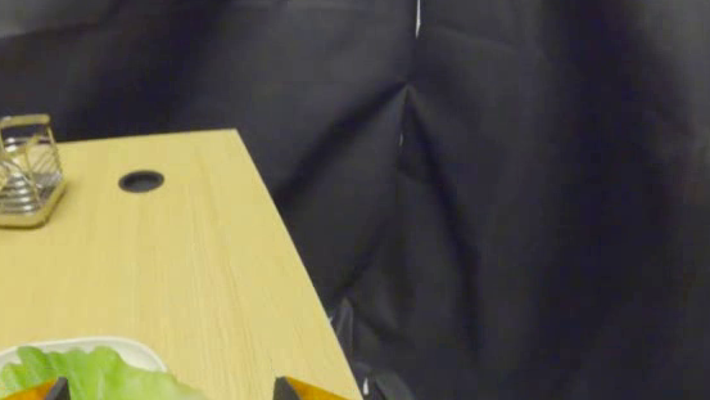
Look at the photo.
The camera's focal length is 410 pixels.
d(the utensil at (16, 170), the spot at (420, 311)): 804 millimetres.
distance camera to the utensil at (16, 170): 310 millimetres.
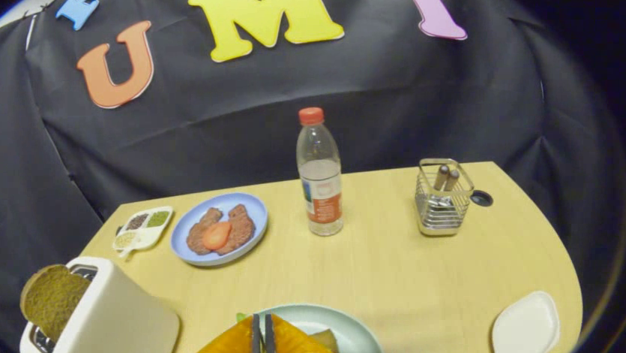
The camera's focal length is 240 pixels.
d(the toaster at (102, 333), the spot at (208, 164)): 638 millimetres.
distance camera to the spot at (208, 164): 698 millimetres.
